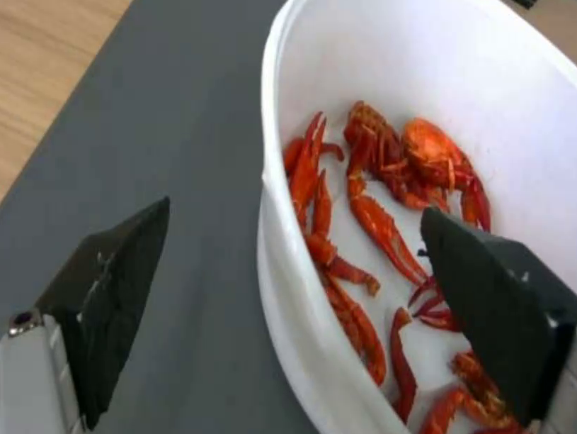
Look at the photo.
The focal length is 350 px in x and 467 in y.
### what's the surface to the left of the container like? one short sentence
it's a plain dark grey surface, with some light wood showing in the corner.

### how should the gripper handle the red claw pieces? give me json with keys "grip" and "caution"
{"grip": "pinch one piece gently across its shell", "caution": "don't squeeze hard, the shell could crack or slip"}

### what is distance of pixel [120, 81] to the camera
approximately 22.9cm

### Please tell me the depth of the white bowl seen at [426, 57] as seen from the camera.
approximately 24.2cm

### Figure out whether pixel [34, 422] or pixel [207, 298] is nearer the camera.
pixel [34, 422]

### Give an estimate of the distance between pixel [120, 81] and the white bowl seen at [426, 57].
approximately 21.1cm

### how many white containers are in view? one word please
one

